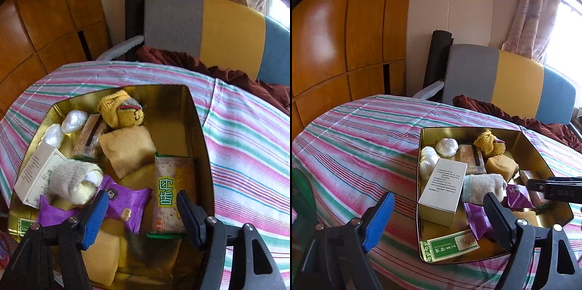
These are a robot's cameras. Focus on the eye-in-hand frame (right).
Distance of the shiny gold metal tin located at x=525, y=154 from the lens, in cm? Round it. Say it as you would aloud.
thirty-one centimetres
Measured from the camera, is the flat green-and-white packet located at x=452, y=246 farther than the spot at x=426, y=227? Reply YES or NO.
NO
the depth at the spot at x=533, y=110, in cm? Round it. Say it as you would aloud.
eighty-three centimetres
Determine whether the spot at x=389, y=254 or the spot at x=376, y=135 is closer to the camera.
the spot at x=389, y=254
Calculate the distance from the flat green-and-white packet located at x=452, y=246 to the shiny gold metal tin located at x=525, y=154. [cm] Round it. Say it as you would aloud.
twenty-nine centimetres
How far back from the lens is the spot at x=372, y=107, in cm? Round it. Say it as you would aloud.
fifty-four centimetres
ok so the spot at x=478, y=42 and the spot at x=327, y=142, which one is further away from the camera in this shot
the spot at x=478, y=42
